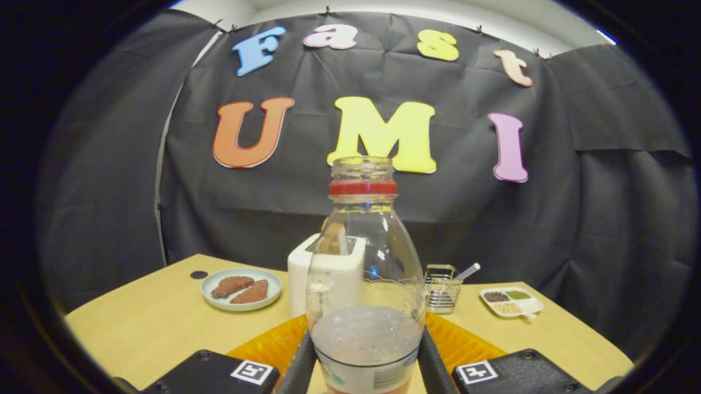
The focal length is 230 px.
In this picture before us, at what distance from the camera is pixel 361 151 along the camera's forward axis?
0.699 meters

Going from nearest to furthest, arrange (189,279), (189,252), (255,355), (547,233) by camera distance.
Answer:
(255,355), (189,279), (547,233), (189,252)

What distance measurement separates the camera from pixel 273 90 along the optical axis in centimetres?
75.7

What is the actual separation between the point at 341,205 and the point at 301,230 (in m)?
0.616

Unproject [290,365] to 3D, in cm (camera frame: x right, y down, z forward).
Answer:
(-2.9, 8.2, 6.9)

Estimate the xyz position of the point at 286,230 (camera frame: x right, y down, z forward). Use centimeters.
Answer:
(-20.3, 11.8, 69.5)

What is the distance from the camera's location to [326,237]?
0.100 meters

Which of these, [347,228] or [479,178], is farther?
[479,178]

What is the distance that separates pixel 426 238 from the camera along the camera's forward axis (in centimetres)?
65.9

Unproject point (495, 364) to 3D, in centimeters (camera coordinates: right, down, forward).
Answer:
(5.6, 7.2, 5.0)

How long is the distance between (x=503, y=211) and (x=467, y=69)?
2.213 ft

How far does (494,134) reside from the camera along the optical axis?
2.172ft

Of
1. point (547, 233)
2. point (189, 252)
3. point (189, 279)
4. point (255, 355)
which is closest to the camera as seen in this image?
point (255, 355)

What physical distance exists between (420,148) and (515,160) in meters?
0.358

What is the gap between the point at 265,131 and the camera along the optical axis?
73.7cm

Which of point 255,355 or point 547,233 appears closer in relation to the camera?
point 255,355

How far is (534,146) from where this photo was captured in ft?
2.115

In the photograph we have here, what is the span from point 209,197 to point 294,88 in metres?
0.553

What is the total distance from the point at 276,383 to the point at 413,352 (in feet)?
0.228

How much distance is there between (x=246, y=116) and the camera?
752 mm

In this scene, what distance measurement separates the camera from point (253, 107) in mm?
754

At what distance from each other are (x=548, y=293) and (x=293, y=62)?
1546 millimetres
